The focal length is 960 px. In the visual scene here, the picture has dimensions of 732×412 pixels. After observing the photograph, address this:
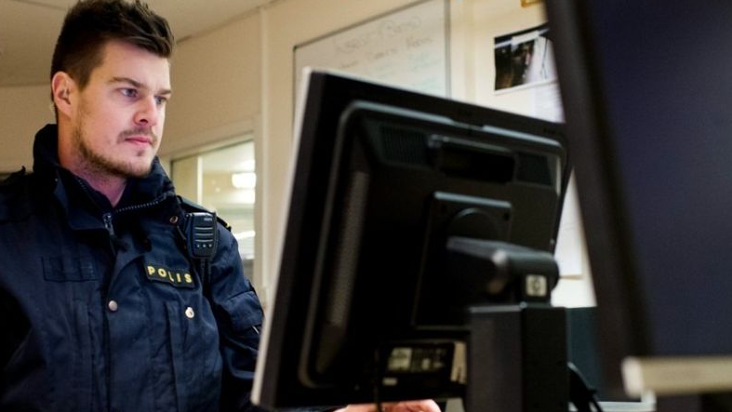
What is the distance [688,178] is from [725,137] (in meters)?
0.07

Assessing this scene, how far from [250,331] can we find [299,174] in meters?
0.95

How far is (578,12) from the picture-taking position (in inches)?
27.6

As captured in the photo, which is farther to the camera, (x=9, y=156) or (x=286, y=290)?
(x=9, y=156)

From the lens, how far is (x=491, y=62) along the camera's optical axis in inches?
151

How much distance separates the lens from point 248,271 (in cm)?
517

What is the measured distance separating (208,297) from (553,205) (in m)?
0.89

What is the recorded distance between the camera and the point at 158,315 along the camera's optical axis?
5.62 feet

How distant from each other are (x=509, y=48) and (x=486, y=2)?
0.25 meters

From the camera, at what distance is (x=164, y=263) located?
177 cm

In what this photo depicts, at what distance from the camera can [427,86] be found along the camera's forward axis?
405 cm

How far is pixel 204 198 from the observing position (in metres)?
5.57

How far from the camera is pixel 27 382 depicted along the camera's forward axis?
5.13ft

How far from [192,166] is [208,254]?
3.92 metres

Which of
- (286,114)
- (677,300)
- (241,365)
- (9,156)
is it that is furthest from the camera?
(9,156)

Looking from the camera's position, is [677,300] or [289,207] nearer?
[677,300]

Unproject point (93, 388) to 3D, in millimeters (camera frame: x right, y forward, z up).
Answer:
(-461, 1614, -308)

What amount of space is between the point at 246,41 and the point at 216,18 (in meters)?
0.22

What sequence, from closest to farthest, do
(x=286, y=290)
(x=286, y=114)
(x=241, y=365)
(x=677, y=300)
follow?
(x=677, y=300)
(x=286, y=290)
(x=241, y=365)
(x=286, y=114)

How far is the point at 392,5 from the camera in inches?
168

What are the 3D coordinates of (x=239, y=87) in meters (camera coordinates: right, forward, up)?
(-0.68, 5.18, 0.63)

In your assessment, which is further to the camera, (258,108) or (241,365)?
(258,108)

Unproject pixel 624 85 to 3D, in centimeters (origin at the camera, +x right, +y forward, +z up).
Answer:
(19, 71, 9)
